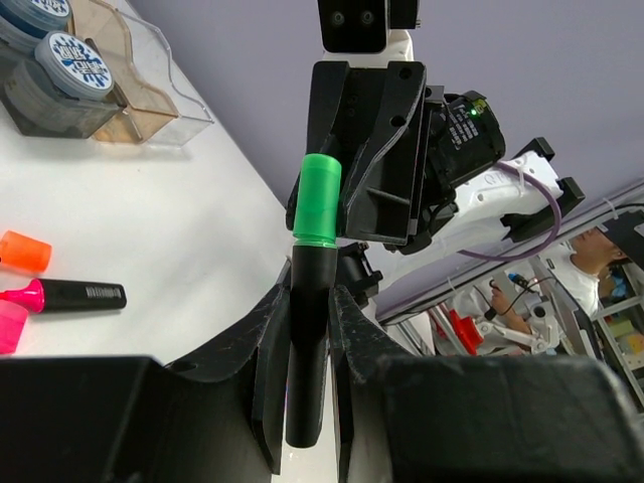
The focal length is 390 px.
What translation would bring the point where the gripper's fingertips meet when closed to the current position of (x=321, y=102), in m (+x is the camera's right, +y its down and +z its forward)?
(0.004, -0.096, 0.067)

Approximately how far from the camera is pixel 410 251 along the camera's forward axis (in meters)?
0.367

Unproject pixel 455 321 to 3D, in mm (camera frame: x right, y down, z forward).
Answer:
(500, 285, 1505)

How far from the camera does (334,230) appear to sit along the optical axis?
5.94 inches

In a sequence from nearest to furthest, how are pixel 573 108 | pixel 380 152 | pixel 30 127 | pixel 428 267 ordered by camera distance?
pixel 380 152 < pixel 30 127 < pixel 573 108 < pixel 428 267

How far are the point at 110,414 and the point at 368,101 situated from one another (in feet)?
0.728

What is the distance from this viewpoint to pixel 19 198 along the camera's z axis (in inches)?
12.88

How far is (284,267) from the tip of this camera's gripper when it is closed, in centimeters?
51.1

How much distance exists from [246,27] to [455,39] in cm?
36.6

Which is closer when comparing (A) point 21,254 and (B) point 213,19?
(A) point 21,254

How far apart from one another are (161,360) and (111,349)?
0.163 feet

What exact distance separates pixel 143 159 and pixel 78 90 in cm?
14.0

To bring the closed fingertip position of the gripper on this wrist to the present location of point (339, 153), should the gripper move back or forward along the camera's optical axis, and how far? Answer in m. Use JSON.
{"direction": "forward", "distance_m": 0.073}

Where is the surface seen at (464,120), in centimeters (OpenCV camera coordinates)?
(10.1, -9.2, 28.3)

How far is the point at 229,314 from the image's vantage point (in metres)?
0.482

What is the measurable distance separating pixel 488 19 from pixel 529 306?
607 mm

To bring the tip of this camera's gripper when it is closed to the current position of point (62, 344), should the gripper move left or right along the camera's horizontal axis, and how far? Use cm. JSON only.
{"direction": "left", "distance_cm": 19.5}

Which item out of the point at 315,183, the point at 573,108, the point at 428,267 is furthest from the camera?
the point at 428,267

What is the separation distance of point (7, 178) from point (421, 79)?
1.119ft

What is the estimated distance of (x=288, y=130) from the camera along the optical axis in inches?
30.33

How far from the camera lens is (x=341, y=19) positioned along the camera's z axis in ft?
0.762

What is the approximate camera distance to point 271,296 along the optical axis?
0.127 m

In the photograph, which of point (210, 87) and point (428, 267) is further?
point (428, 267)

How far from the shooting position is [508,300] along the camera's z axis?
0.886 metres

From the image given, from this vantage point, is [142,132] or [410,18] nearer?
[410,18]

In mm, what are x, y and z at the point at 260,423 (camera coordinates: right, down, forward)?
(-12, 32, 72)

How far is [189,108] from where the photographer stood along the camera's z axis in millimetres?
529
